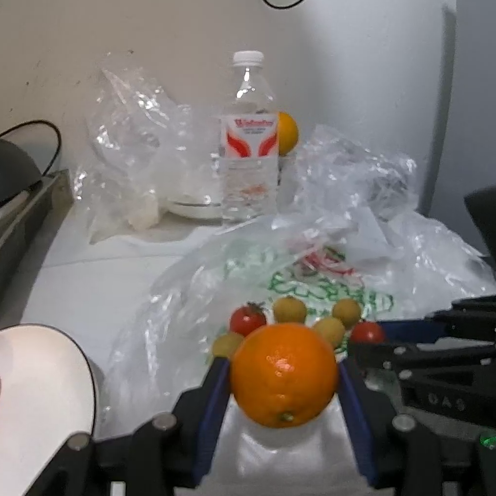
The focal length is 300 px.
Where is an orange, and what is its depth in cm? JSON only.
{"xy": [283, 369], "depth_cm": 10.3}
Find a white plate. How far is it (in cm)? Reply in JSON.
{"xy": [44, 400], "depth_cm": 15.1}
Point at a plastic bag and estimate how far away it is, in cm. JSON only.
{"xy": [285, 490], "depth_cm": 13.6}
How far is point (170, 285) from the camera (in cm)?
16.4
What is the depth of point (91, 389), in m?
0.145
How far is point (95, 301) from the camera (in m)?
0.255
